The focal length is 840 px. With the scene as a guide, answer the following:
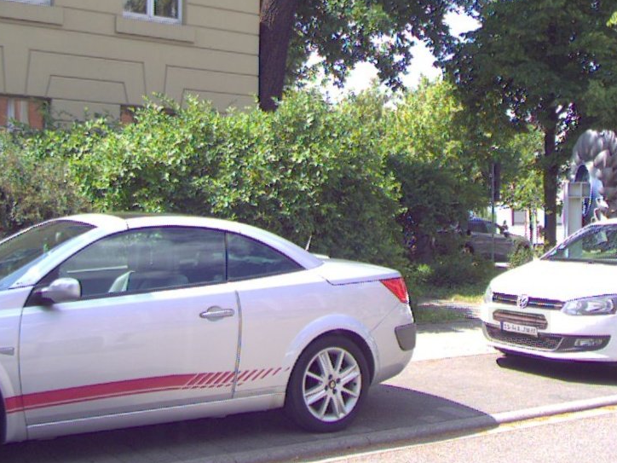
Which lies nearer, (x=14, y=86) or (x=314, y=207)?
(x=314, y=207)

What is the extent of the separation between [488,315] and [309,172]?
3391 mm

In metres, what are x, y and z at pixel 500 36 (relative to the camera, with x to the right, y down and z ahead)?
(4.80, -4.75, 21.48)

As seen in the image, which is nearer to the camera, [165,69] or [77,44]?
[77,44]

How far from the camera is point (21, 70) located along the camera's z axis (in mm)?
13992

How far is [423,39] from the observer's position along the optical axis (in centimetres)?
2226

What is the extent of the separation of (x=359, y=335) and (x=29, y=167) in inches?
237

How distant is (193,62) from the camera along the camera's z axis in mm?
15933

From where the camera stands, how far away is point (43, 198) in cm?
875

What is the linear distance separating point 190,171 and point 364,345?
17.8 feet

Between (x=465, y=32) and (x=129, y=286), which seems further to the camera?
(x=465, y=32)

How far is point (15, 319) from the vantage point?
4.46 metres

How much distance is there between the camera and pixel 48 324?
4.52 metres

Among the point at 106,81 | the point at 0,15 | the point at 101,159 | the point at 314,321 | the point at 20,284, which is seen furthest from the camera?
the point at 106,81

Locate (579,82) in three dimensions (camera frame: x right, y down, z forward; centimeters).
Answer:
(692, -369, 2203)

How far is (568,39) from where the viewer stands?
69.3 ft

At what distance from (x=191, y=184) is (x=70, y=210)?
1.90 meters

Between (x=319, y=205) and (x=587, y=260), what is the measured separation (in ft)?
11.7

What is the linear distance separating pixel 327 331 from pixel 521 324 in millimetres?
2642

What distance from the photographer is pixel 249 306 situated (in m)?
5.29

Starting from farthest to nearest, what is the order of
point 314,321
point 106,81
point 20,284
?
point 106,81, point 314,321, point 20,284

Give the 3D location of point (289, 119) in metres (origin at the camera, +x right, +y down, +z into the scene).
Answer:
(-0.27, -1.43, 11.12)

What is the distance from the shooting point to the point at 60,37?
1438 cm
